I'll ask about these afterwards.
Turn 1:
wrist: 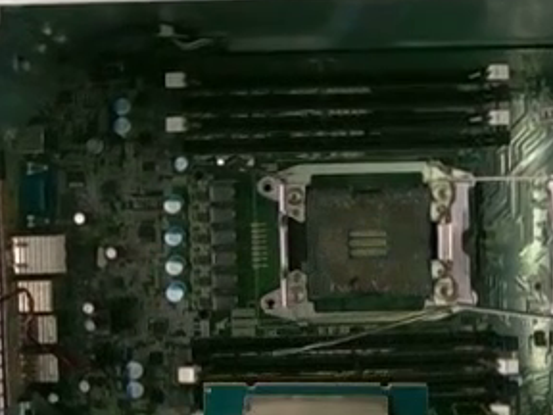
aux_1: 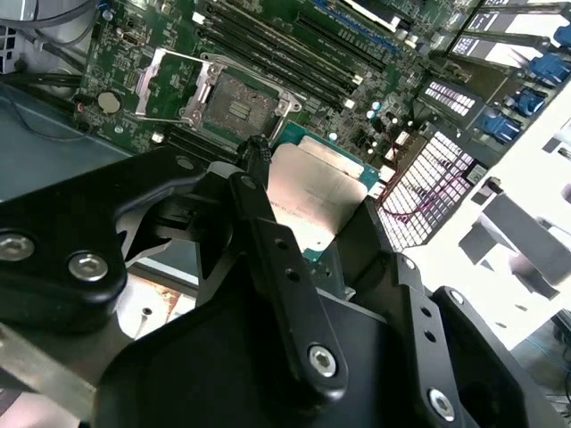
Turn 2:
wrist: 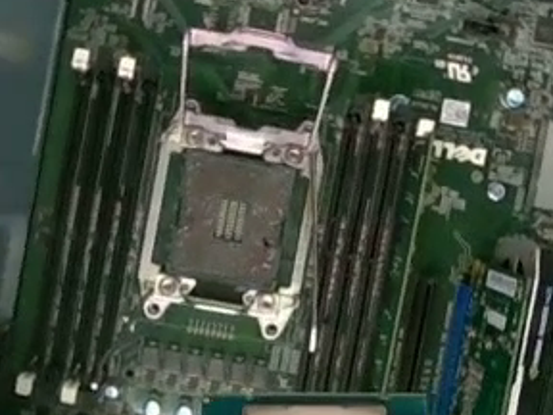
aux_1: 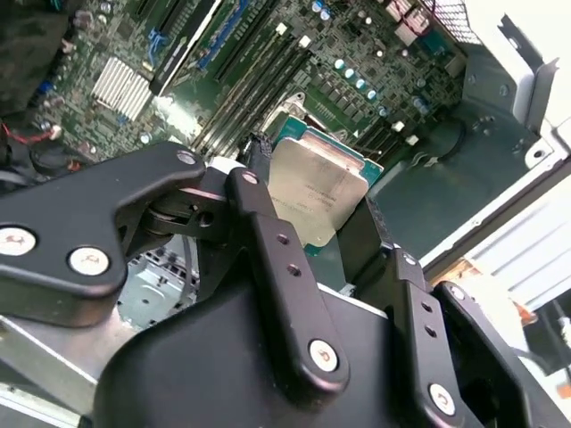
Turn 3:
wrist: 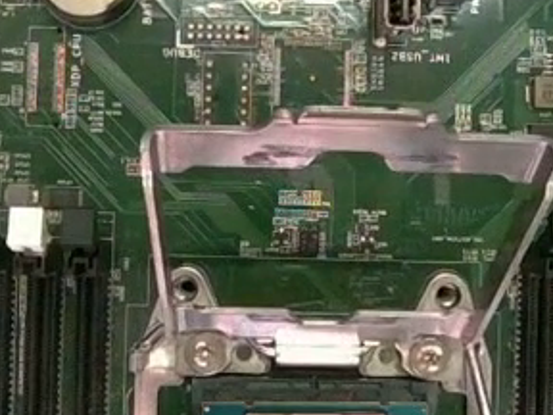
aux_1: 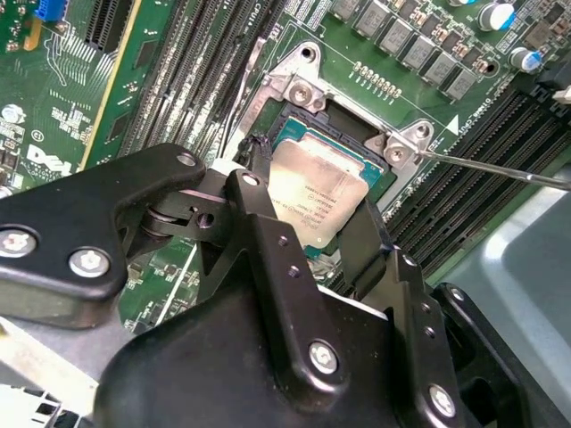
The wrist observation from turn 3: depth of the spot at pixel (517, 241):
16.6 centimeters
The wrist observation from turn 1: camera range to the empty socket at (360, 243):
36.4 centimeters
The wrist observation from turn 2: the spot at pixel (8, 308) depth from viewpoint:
35.2 centimeters
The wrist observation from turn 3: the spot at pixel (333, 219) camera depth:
16.6 centimeters
